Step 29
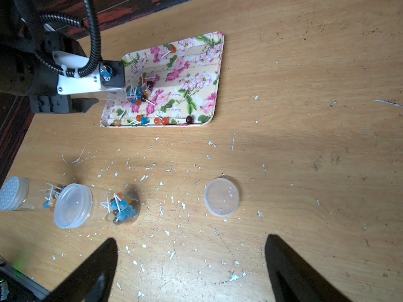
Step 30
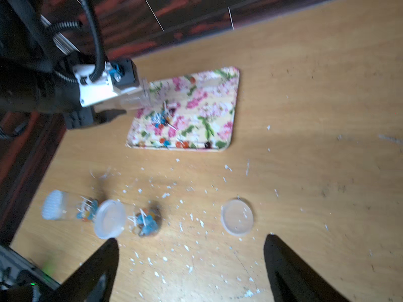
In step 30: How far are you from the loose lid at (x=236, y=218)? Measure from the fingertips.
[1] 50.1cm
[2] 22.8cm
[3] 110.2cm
[2] 22.8cm
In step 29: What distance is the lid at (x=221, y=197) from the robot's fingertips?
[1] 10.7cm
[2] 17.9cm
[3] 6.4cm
[2] 17.9cm
